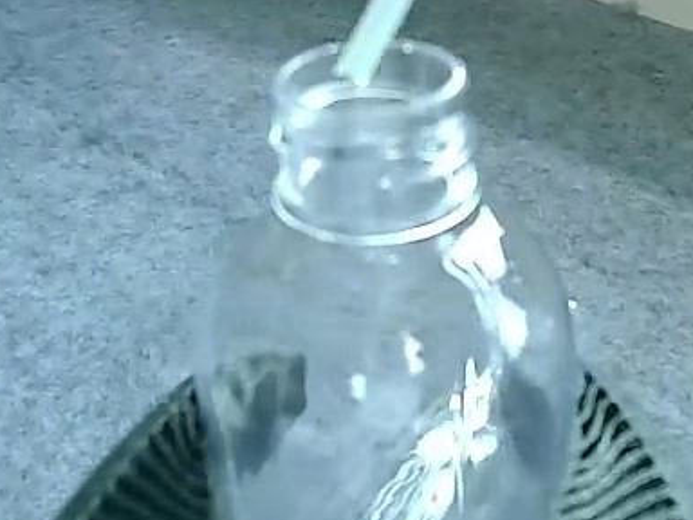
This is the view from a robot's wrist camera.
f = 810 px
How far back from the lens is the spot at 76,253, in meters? Approx. 0.308 meters
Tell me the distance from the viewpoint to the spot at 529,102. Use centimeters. Approx. 39.1 centimeters
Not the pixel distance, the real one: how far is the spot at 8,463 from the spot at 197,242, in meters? Approx. 0.101 meters
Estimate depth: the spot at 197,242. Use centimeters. Approx. 31.2 centimeters
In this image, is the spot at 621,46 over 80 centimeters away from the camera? No
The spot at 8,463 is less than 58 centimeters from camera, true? Yes
